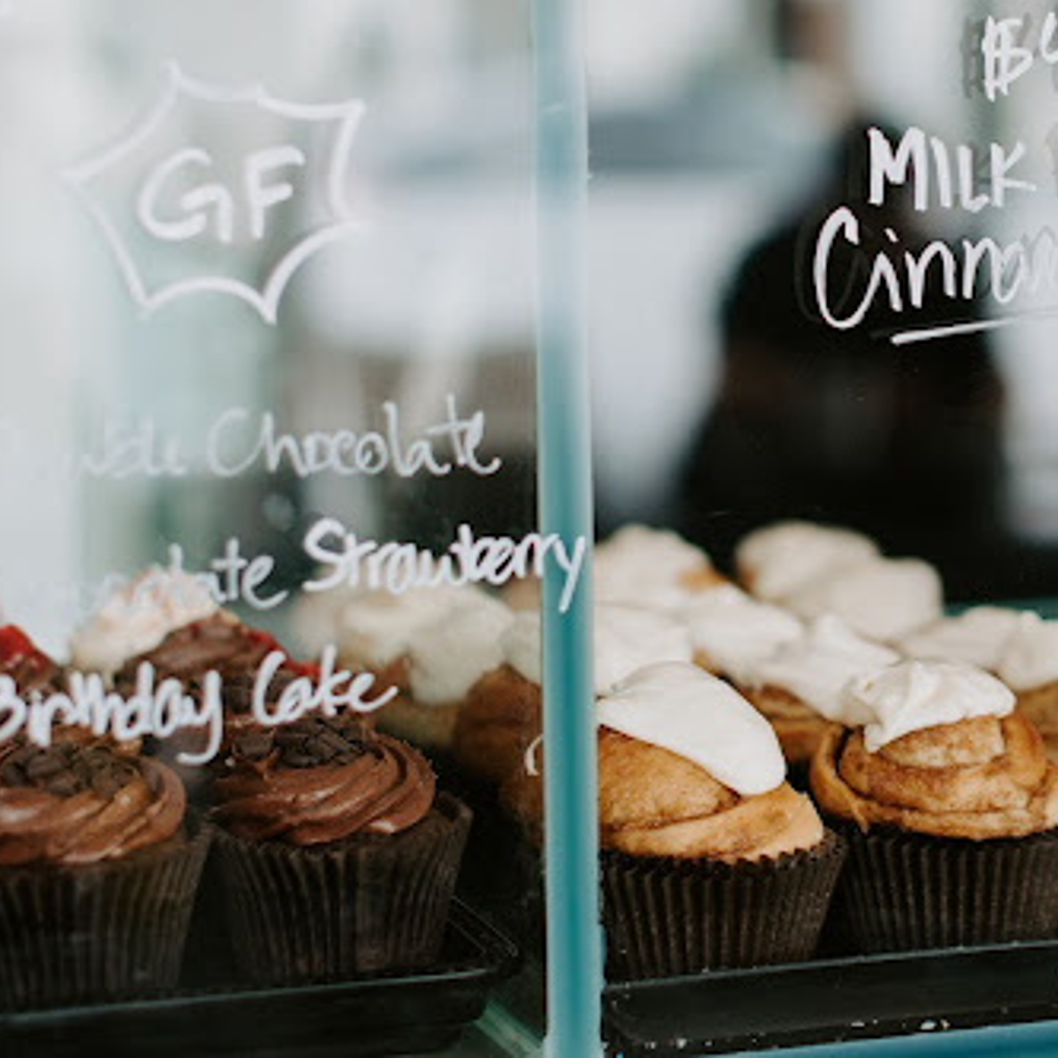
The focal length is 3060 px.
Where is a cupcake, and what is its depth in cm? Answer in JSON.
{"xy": [697, 830], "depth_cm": 88.2}
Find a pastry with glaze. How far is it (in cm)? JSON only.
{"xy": [945, 811], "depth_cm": 90.5}
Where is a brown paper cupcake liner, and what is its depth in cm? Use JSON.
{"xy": [71, 922], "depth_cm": 82.1}
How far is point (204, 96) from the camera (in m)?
0.818
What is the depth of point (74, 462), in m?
0.811
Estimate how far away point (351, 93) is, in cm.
82.9
